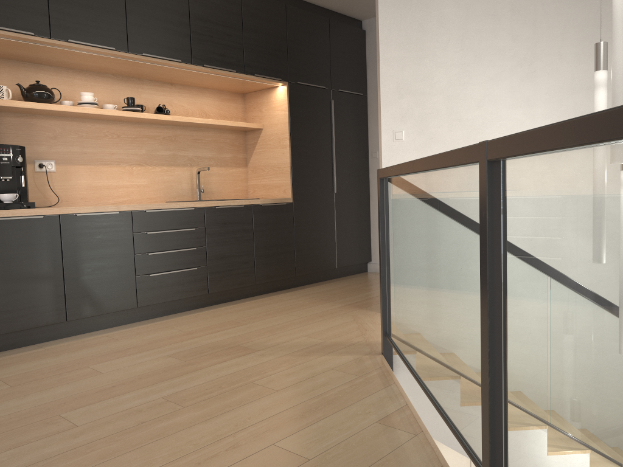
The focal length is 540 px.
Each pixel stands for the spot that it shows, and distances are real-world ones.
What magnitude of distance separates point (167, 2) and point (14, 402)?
2911 millimetres

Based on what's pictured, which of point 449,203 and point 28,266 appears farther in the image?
point 28,266

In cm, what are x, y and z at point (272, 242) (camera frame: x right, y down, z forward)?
(-34, 8, 480)

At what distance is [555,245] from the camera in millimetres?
1037

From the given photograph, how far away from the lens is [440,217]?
1.81 meters

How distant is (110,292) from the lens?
3685 millimetres

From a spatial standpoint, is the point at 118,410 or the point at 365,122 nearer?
the point at 118,410

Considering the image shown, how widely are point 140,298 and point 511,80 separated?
120 inches

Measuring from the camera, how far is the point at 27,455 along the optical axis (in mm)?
1898

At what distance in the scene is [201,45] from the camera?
418 centimetres

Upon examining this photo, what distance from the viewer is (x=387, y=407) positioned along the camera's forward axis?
222 cm

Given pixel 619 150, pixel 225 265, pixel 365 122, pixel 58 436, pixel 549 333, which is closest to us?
pixel 619 150

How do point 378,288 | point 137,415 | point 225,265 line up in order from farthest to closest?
1. point 378,288
2. point 225,265
3. point 137,415

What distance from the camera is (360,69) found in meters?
5.68

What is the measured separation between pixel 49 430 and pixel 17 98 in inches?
102

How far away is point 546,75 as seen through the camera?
3.82m

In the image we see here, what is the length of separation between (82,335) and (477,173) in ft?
9.81

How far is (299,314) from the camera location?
3.98m

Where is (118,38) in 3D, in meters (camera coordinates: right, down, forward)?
(-1.32, -1.33, 3.68)

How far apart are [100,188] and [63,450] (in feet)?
8.77

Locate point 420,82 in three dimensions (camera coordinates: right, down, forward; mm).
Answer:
(766, -1060, 3784)

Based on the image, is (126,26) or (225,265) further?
(225,265)

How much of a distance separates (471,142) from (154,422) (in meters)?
2.81
